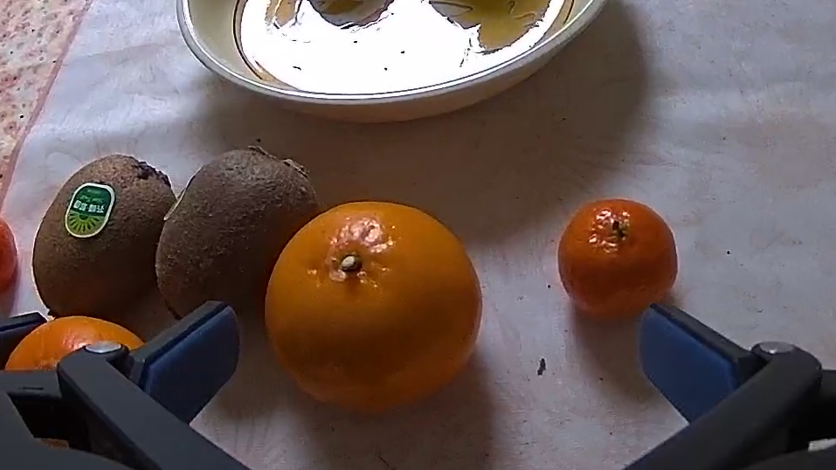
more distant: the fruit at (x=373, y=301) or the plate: plate
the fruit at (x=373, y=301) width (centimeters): 6.0
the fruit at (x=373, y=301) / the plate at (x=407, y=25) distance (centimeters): 15.5
